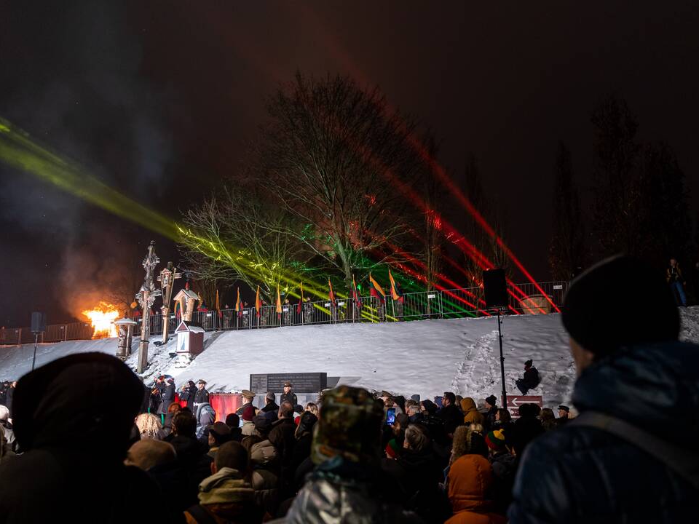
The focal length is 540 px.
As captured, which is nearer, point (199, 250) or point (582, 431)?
point (582, 431)

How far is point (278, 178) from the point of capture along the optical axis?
3275cm

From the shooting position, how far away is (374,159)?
104 ft

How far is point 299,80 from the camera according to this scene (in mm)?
31958

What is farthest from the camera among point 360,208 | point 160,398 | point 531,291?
point 360,208

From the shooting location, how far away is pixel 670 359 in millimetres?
1429

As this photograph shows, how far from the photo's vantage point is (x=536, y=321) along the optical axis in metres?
21.5

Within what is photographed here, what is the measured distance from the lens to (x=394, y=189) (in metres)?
31.6

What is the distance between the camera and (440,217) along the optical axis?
30856 mm

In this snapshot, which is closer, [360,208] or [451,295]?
[451,295]

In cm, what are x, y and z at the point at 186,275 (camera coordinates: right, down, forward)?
(-1148, 94, 3781)

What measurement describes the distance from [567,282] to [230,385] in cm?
1759

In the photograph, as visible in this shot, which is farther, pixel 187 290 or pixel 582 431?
pixel 187 290

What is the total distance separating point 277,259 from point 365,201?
7133 millimetres

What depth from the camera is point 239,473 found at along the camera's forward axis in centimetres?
359

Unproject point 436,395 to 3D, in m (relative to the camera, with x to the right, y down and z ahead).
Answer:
(2.81, 4.32, 17.43)

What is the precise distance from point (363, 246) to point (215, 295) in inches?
602

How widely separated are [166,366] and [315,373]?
10.7 m

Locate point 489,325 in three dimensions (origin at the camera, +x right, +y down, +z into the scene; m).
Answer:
(5.66, 2.57, 21.78)

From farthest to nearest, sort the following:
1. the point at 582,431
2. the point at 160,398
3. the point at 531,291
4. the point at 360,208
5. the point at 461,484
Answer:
the point at 360,208, the point at 531,291, the point at 160,398, the point at 461,484, the point at 582,431

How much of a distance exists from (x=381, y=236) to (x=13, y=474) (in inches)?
1150

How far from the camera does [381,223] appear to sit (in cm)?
3194

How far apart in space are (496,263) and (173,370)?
60.9 ft
